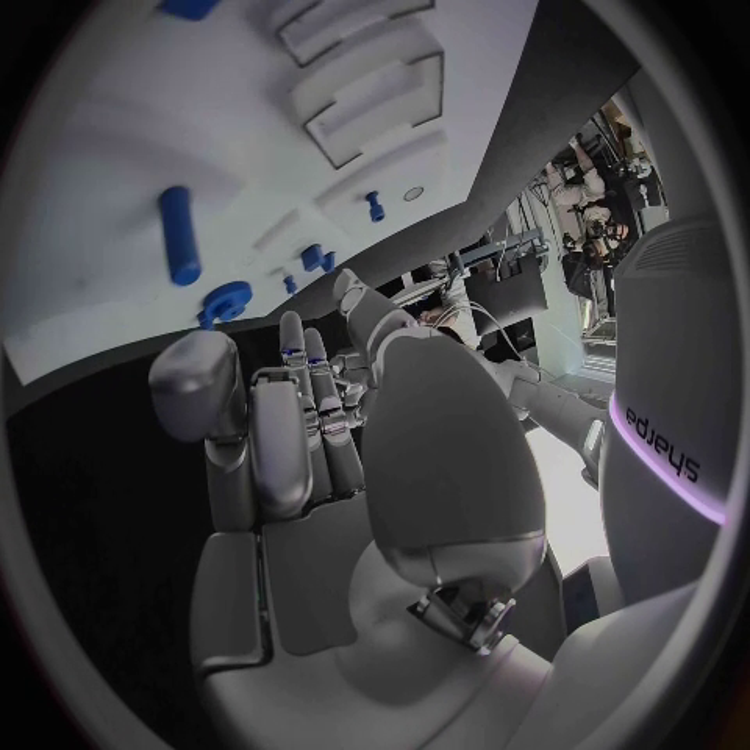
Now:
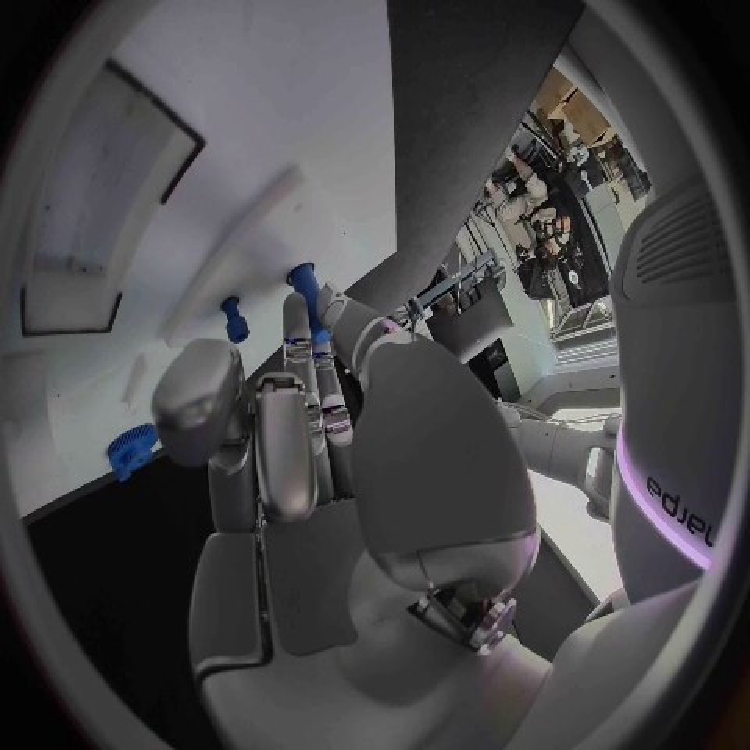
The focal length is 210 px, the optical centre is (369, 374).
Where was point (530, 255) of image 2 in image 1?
[577, 248]
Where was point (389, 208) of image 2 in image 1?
[474, 169]
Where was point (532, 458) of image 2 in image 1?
[543, 414]
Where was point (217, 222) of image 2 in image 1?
[395, 143]
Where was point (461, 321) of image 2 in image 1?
[498, 288]
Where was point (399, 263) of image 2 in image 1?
[462, 212]
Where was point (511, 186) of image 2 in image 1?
[570, 173]
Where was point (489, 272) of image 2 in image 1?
[533, 250]
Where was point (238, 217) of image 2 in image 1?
[405, 146]
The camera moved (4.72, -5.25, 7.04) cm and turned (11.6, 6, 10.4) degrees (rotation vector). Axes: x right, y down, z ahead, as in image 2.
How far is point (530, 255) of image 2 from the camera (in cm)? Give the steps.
In image 1: (577, 248)
Lens distortion: too large to triangulate
Depth ≈ 200.6 cm
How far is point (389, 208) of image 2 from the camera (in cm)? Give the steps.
In image 1: (474, 169)
Lens distortion: too large to triangulate
Depth ≈ 14.1 cm
